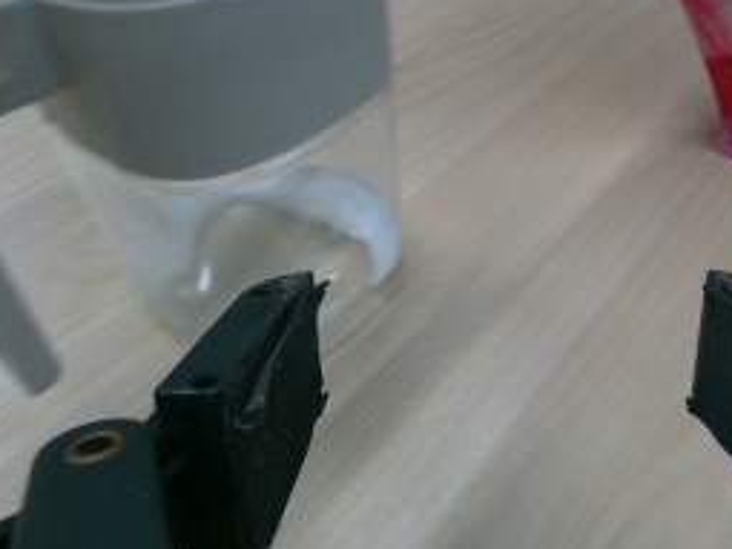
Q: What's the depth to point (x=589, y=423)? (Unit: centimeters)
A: 15.7
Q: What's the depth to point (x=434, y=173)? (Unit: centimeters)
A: 23.5
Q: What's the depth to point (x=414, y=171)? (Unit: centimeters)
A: 23.8
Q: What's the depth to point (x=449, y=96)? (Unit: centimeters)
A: 27.5
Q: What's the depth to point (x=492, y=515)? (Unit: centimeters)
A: 14.3
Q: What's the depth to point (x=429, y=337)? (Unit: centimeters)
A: 18.2
